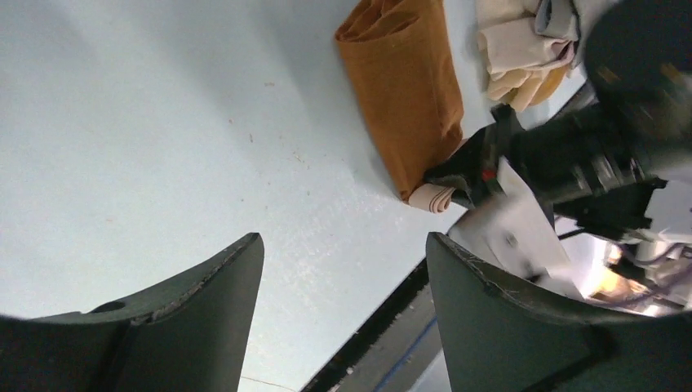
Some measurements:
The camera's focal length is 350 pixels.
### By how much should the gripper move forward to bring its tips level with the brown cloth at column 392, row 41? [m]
About 0.165 m along the axis.

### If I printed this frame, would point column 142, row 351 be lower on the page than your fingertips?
Yes.

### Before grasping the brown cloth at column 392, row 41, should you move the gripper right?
Yes

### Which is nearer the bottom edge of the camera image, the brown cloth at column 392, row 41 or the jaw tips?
The jaw tips are closer to the bottom edge than the brown cloth at column 392, row 41.

